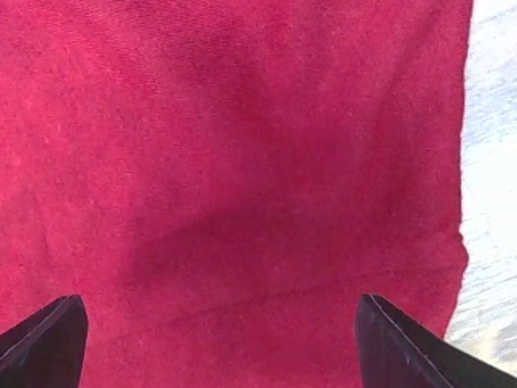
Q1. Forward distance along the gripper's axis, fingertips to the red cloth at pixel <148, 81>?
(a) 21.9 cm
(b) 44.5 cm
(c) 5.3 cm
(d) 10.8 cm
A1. c

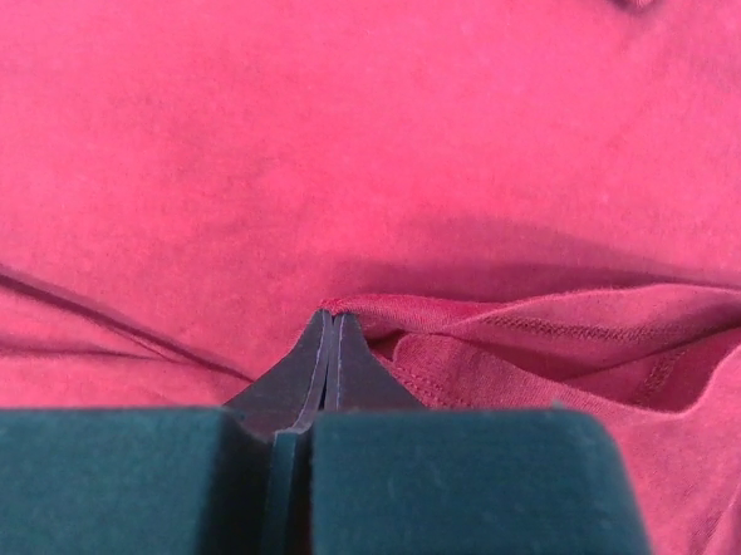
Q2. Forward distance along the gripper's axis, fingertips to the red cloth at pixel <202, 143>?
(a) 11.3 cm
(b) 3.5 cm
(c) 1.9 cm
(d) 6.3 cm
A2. d

